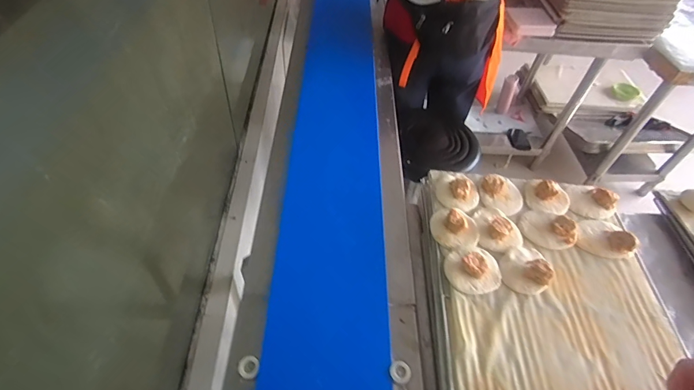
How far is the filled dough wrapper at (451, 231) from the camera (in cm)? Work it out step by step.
Edge pixels: (430, 229), (478, 229)
True size ~ 9.3 cm
Apparent size = 478 - 430 = 48 px
Focal length ~ 390 px
Distance from the camera = focal length * true size / apparent size = 390 * 9.3 / 48 = 75.6 cm
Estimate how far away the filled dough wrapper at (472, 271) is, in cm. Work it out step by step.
Edge pixels: (443, 271), (500, 271)
True size ~ 9.9 cm
Apparent size = 500 - 443 = 57 px
Distance from the camera = focal length * true size / apparent size = 390 * 9.9 / 57 = 67.7 cm
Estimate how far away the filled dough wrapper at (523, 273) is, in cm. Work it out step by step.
Edge pixels: (500, 270), (554, 270)
True size ~ 9.7 cm
Apparent size = 554 - 500 = 54 px
Distance from the camera = focal length * true size / apparent size = 390 * 9.7 / 54 = 70.1 cm
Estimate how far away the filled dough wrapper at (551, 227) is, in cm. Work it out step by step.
Edge pixels: (517, 225), (578, 233)
True size ~ 12.1 cm
Apparent size = sqrt((578 - 517)**2 + (233 - 225)**2) = 62 px
Distance from the camera = focal length * true size / apparent size = 390 * 12.1 / 62 = 76.1 cm
